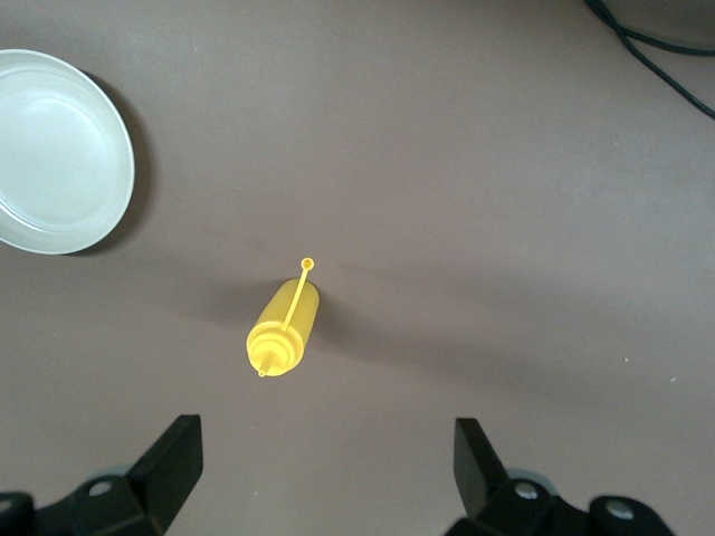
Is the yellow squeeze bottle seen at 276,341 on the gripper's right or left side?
Left
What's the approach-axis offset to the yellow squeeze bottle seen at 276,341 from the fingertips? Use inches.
7.0 in
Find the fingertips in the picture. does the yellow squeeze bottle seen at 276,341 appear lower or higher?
Higher
